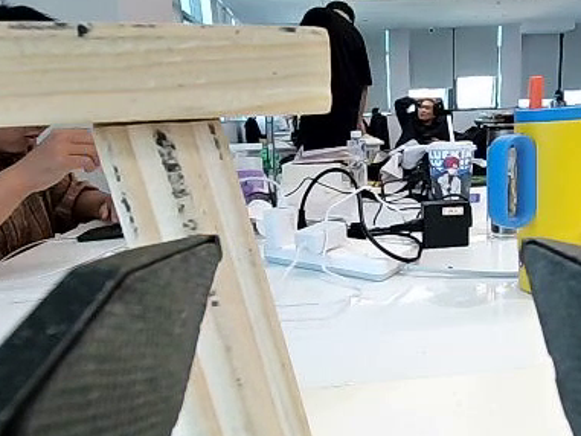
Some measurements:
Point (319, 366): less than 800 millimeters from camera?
yes

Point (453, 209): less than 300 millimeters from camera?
no

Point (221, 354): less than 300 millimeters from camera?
yes

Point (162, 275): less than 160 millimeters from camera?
yes

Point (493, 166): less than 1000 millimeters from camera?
yes

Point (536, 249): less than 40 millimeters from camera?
no

